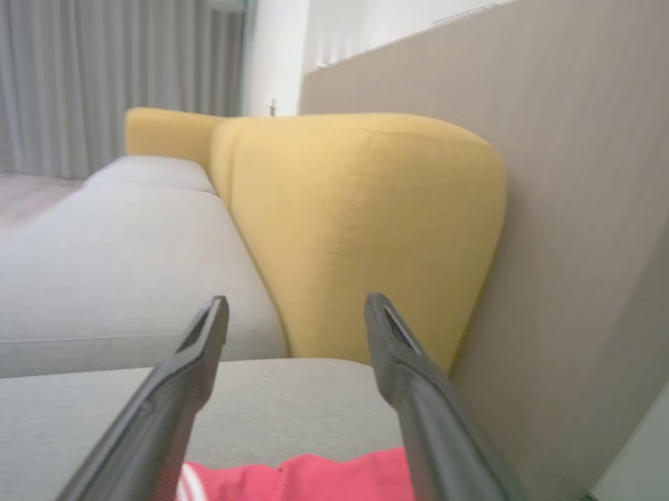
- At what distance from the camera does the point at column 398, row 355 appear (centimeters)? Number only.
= 8.2
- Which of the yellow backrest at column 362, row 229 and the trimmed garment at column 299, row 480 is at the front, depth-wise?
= trimmed garment
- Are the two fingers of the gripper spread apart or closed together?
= The two fingers are spread apart.
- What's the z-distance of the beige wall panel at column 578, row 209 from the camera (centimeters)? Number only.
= 51.0
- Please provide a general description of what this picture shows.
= The picture shows two dark gripper fingers in front of a sofa with grey cushions and a yellow backrest, with a red and white fabric item at the bottom and a grey curtain in the background.
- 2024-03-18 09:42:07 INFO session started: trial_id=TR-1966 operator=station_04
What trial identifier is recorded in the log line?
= TR-1966
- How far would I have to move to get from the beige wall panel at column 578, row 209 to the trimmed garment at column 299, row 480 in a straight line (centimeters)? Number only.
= 50.4
